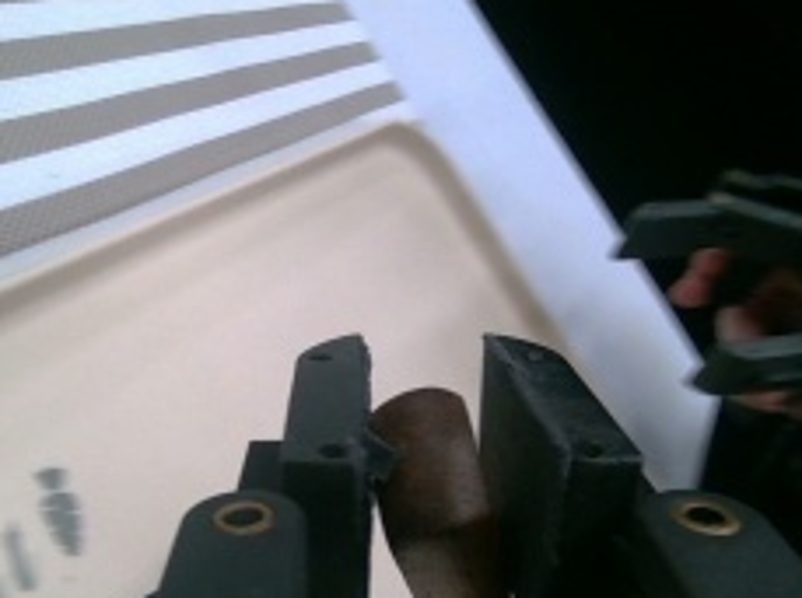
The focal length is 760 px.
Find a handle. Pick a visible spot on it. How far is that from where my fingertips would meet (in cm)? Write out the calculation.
Where the fingertips would meet: pixel (414, 405), depth ≈ 11.2 cm
Handle: pixel (446, 498), depth ≈ 9.0 cm
Forward = object depth - fingertip depth = 9.0 - 11.2 = -2.2 cm
Right of the fingertips ≈ 0.2 cm
Down from the fingertips ≈ 1.1 cm
Distance = √(forward² + right² + down²) = √((-2.2)² + 0.2² + 1.1²) = 2.5 cm
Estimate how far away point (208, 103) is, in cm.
26.6
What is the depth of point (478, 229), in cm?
35.6
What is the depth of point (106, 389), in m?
0.188
